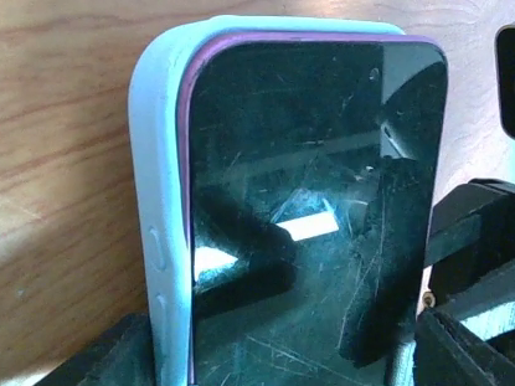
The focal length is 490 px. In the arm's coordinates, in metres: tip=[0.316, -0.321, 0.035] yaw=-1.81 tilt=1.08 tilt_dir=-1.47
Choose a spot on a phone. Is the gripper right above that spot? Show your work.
Phone: at (286, 135)
Spot straight below the gripper: (278, 340)
Offset right in the image ≈ -0.005 m
Offset up in the image ≈ 0.041 m
Image right, in the arm's axes = (cos(yaw), sin(yaw)) = (cos(-1.81), sin(-1.81)) = (-0.237, -0.972)
Image up, in the arm's axes = (-sin(yaw), cos(yaw)) = (0.972, -0.237)
Move = offset right · image right + offset up · image up = -0.005 · (-0.237, -0.972) + 0.041 · (0.972, -0.237) = (0.041, -0.005) m
New position = tip + move = (0.316, -0.321) + (0.041, -0.005) = (0.357, -0.326) m
Length of the move = √(0.041² + (-0.005)²) = 0.041 m
Lined up (within 0.02 m)? 0.041 ≥ 0.02, so no
